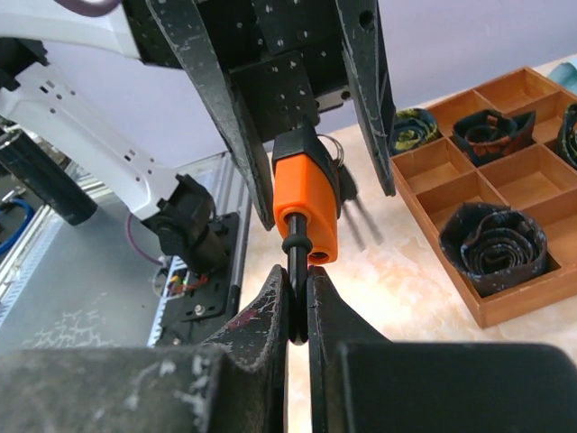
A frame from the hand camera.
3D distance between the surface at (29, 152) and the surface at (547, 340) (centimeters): 88.0
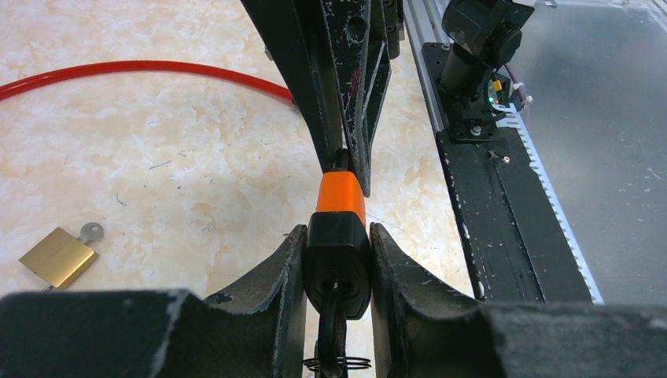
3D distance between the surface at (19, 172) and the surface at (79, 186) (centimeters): 6.6
